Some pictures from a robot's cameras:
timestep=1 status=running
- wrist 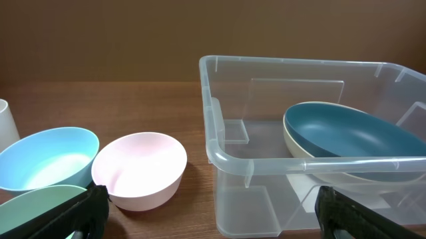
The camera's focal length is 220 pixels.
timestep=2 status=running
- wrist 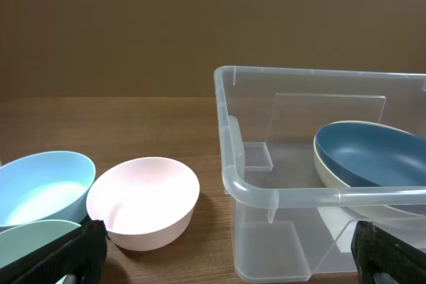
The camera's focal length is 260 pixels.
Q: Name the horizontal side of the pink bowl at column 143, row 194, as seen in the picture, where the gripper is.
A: right
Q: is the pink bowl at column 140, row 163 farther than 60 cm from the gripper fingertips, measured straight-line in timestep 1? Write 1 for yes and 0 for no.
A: 0
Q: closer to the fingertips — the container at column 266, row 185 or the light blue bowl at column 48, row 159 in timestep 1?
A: the container
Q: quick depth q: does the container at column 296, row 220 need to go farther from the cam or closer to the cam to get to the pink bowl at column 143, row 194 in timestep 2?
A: farther
